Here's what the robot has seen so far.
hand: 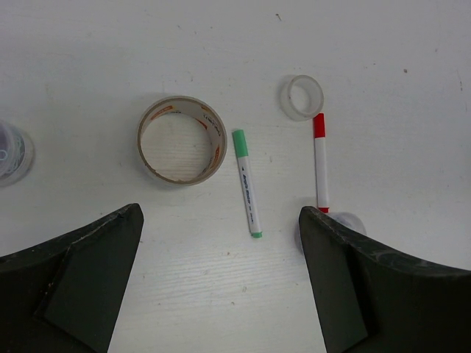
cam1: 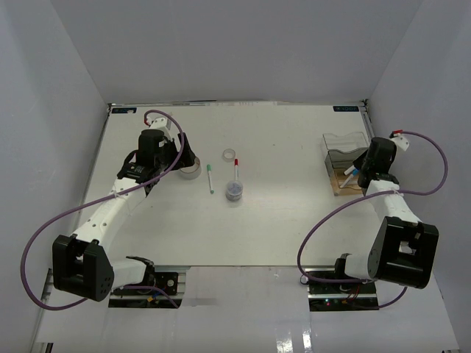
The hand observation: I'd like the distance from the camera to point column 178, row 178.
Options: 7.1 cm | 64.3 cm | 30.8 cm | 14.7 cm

30.8 cm

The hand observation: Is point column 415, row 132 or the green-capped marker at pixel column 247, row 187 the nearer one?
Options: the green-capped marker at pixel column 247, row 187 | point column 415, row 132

the green-capped marker at pixel column 247, row 187

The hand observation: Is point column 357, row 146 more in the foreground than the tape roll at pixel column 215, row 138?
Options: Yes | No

No

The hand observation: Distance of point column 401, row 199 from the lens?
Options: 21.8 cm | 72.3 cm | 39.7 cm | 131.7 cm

39.7 cm

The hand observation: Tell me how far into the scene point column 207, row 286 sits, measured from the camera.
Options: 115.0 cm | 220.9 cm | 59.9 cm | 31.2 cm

31.2 cm

